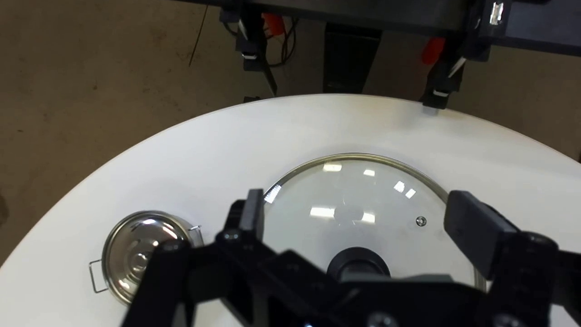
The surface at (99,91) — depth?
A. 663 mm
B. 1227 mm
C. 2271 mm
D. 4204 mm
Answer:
B.
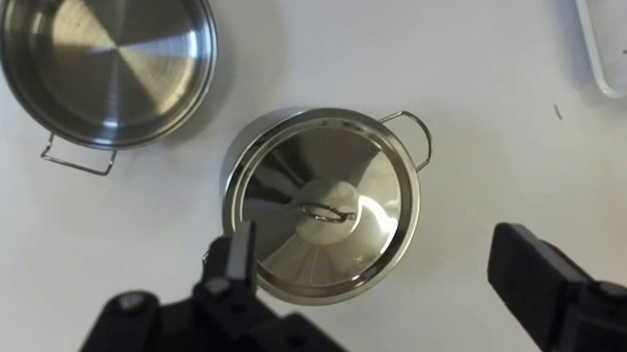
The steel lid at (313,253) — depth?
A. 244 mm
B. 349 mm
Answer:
A.
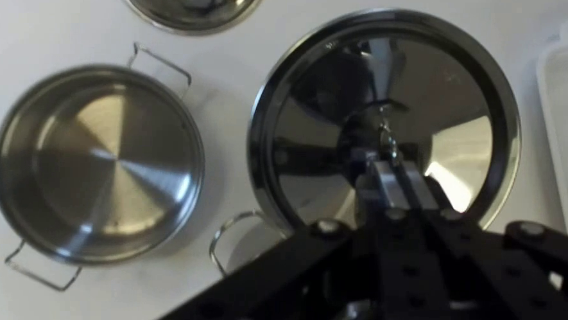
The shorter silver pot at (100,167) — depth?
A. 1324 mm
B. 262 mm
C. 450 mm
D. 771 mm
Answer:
B.
